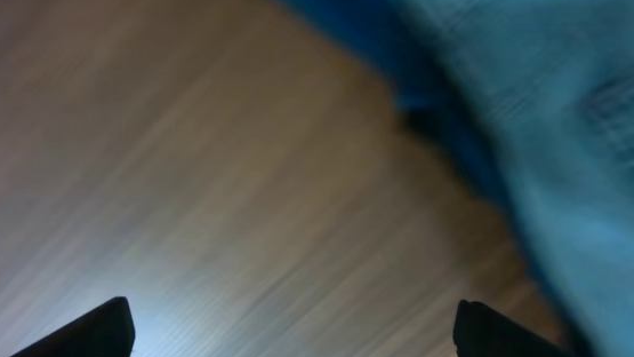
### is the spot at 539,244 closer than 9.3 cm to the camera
no

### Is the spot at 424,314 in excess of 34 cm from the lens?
no

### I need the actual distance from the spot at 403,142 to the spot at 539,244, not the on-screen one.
9.8 cm

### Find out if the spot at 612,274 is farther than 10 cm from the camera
yes

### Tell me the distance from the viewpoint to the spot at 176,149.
26.1 cm

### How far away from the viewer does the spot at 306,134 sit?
25.5 cm

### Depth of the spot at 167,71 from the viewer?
26.0 cm

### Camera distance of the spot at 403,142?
25.0 cm

